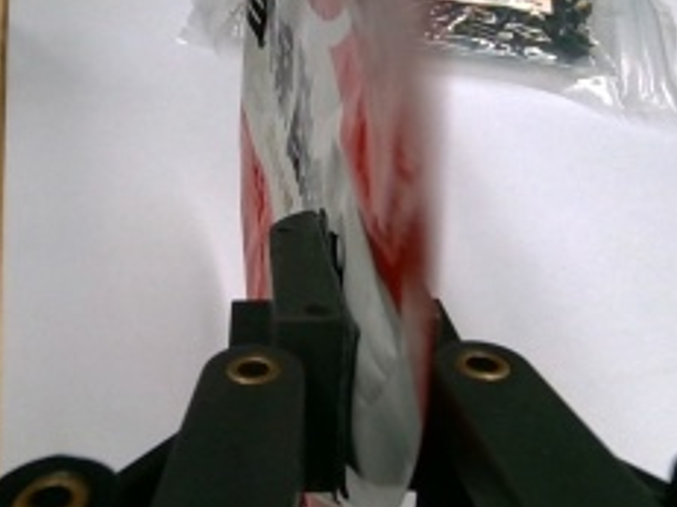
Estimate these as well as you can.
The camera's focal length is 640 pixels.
**From this vantage point, how far off is the surface at (4, 92)?**
approx. 32.5 cm

**From this vantage point, how far off is the surface at (124, 347)?**
approx. 24.2 cm

**Range to the surface at (649, 10)?**
approx. 38.3 cm

**In terms of distance to the camera, which is greater: the surface at (27, 60) or the surface at (344, 391)?**
the surface at (27, 60)

**Along the viewing direction, how far away is the surface at (101, 397)?**
approx. 23.0 cm

**The surface at (663, 92) — depth?**
approx. 35.0 cm

**What's the distance between the surface at (101, 397) and the surface at (27, 60)?**
approx. 20.8 cm

